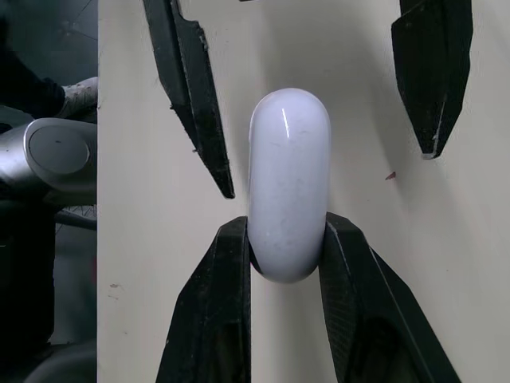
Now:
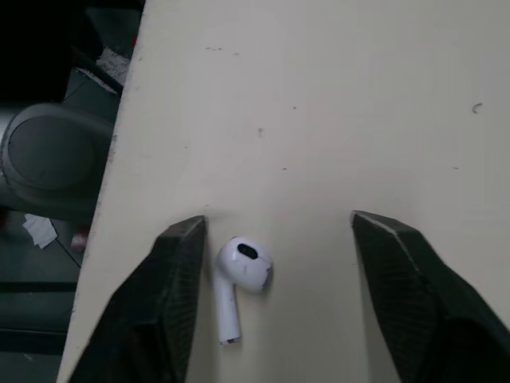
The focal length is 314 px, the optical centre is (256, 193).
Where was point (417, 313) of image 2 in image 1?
on the gripper
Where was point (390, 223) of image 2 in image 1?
on the gripper
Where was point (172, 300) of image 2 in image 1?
on the gripper
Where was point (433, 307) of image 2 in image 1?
on the gripper
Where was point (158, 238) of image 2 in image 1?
on the gripper
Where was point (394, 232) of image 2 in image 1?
on the gripper
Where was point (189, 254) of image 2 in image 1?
on the gripper
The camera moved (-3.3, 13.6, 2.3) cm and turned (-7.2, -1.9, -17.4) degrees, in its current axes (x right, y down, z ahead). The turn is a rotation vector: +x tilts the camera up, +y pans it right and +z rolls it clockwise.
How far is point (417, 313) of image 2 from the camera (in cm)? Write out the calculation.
In image 1: it moves with the camera, so can't triangulate
Depth ≈ 6.6 cm
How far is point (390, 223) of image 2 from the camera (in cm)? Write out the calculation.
In image 1: it moves with the camera, so can't triangulate
Depth ≈ 8.9 cm
